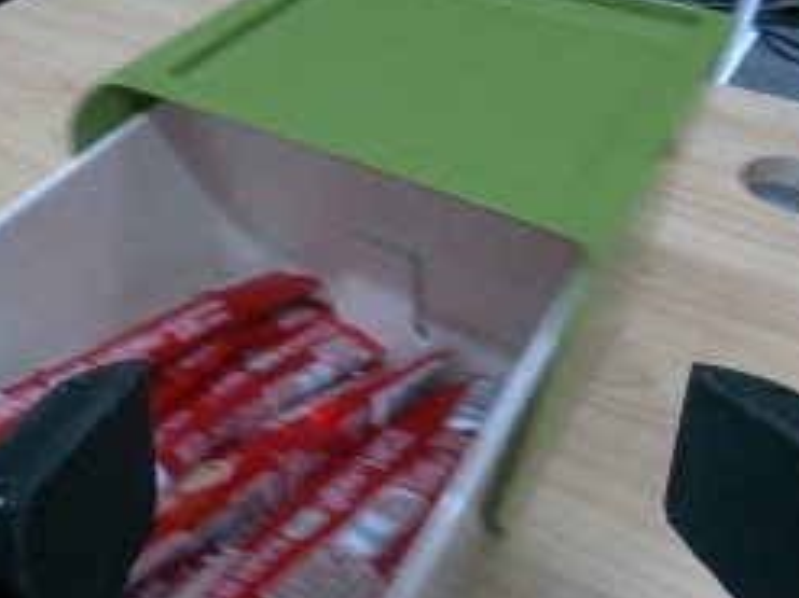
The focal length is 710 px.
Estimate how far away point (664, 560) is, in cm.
23.2
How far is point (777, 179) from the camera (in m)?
0.382
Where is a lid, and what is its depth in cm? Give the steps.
Position in the image: (496, 88)
Opposite edges: (178, 36), (669, 134)
Size in the image = √((669 - 178)² + (134 - 36)²) = 501 px
Real size ≈ 13.8 cm
Distance from the camera = focal length · real size / size in the image = 710 · 13.8 / 501 = 19.6 cm
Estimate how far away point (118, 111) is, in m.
0.194
